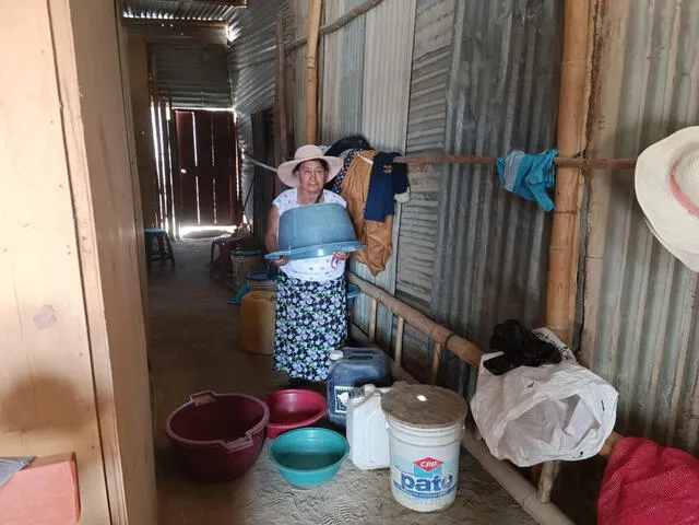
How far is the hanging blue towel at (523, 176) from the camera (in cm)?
202.5
